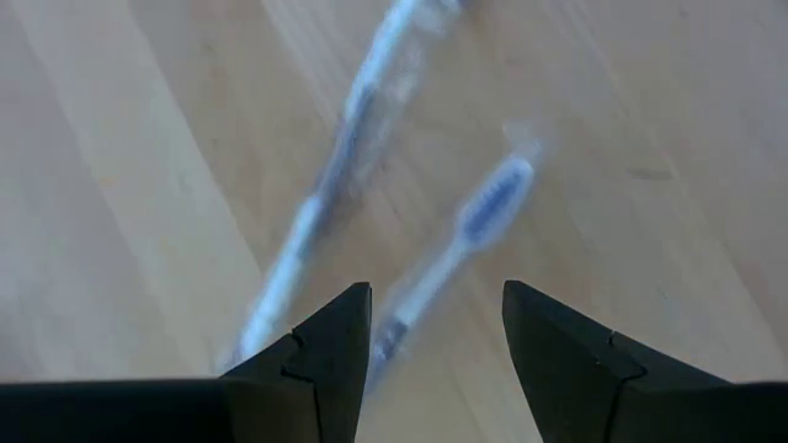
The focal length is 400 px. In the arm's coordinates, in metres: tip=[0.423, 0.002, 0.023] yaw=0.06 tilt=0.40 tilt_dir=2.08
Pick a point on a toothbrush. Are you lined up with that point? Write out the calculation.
Toothbrush: at (490, 208)
Where the gripper would land: (441, 282)
Error right in the picture ~ 0.016 m
Error up in the picture ~ 0.024 m
Picture right, in the arm's axes = (cos(yaw), sin(yaw)) = (cos(0.06), sin(0.06)) = (0.998, 0.060)
Picture up, in the arm's axes = (-sin(yaw), cos(yaw)) = (-0.060, 0.998)
Move = error right * picture right + error up * picture up = 0.016 * (0.998, 0.060) + 0.024 * (-0.060, 0.998) = (0.015, 0.025) m
Goal = tip + move = (0.423, 0.002) + (0.015, 0.025) = (0.438, 0.027) m
Length of the move = sqrt(0.015**2 + 0.025**2) = 0.029 m
Lined up (within 0.02 m)? 0.029 >= 0.02, so no
